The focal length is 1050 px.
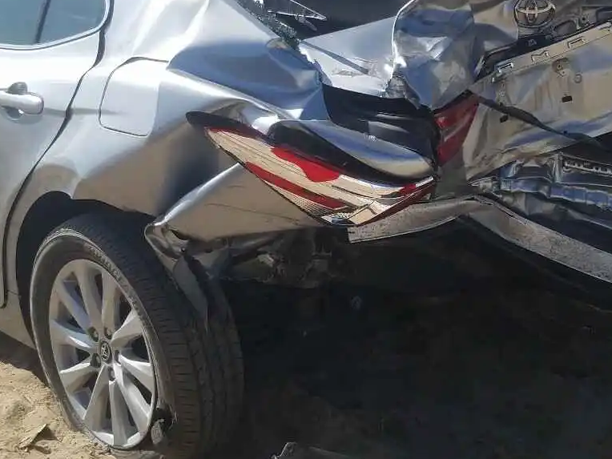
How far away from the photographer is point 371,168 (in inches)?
93.5

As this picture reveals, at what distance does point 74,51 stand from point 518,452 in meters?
1.82

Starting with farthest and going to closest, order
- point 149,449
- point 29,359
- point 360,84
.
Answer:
point 29,359
point 149,449
point 360,84

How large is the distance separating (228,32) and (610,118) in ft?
3.38

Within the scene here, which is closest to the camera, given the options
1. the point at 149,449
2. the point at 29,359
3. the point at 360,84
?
the point at 360,84

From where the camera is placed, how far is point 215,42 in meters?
2.77

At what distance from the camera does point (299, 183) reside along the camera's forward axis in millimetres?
2465

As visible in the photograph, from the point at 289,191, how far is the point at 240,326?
36.3 inches

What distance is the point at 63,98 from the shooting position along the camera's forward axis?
10.1 ft

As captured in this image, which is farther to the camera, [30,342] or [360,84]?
[30,342]

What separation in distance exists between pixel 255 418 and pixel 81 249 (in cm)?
83

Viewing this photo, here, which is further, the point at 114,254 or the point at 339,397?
the point at 339,397

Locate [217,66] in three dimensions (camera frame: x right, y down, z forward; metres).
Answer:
(-0.23, -0.43, 2.73)

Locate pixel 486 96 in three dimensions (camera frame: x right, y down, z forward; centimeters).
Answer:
(44, -32, 254)

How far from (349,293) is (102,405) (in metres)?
0.89

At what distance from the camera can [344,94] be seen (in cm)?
261

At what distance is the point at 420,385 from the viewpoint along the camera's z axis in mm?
3633

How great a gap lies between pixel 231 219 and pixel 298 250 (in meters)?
0.32

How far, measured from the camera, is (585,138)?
270 cm

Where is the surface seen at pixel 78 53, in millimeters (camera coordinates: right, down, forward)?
(-679, -526, 3127)

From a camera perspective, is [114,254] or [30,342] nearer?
[114,254]

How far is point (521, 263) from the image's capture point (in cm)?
305

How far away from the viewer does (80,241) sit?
3052 mm
